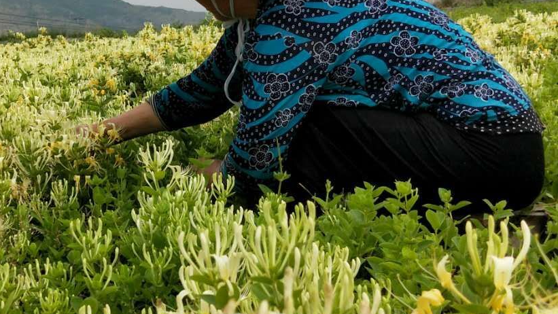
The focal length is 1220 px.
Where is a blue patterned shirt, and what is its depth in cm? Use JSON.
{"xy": [341, 66], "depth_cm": 200.2}
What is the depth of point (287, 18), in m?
1.970
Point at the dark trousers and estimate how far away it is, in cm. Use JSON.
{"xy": [413, 158], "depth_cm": 199.7}
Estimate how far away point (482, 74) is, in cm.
196.0
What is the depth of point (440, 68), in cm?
196.5
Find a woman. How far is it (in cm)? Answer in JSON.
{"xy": [325, 62], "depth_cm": 198.4}
